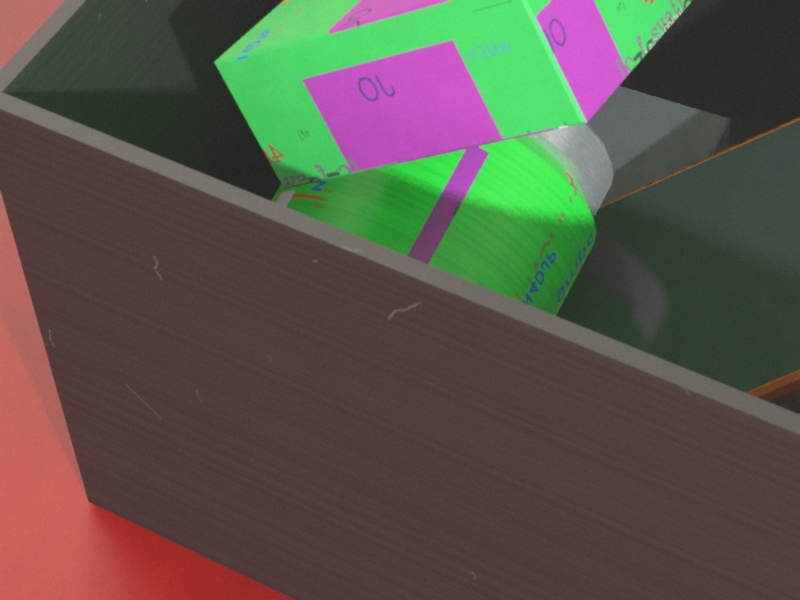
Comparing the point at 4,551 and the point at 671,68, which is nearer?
the point at 4,551

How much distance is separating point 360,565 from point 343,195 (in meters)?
0.10

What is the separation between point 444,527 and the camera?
0.56m

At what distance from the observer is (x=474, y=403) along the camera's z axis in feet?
1.68

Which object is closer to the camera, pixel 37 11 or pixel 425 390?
pixel 425 390

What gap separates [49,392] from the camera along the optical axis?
687 millimetres

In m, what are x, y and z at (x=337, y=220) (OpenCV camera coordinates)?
(-0.016, -0.021, 0.581)

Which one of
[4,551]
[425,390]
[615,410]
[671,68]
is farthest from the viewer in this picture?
[671,68]

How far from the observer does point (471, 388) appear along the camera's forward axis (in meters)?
0.51

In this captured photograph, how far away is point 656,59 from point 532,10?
11.04 inches

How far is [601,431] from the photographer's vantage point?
49.2cm

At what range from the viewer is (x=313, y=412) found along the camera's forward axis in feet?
1.81

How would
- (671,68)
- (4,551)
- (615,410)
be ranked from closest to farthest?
(615,410) → (4,551) → (671,68)

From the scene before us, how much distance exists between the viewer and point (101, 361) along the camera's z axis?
59.1 cm

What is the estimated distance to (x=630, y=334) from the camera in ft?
2.09

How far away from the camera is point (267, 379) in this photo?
55.2 cm

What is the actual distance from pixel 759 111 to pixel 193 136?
0.696 feet

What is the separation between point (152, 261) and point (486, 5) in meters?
0.11

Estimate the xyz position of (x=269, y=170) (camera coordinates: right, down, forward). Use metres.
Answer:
(-0.039, -0.039, 0.676)

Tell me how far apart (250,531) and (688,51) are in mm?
248

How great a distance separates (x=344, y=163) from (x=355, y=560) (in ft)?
0.39

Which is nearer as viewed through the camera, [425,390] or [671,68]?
[425,390]

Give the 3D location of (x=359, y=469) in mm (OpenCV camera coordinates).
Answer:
(-10, 42, 561)
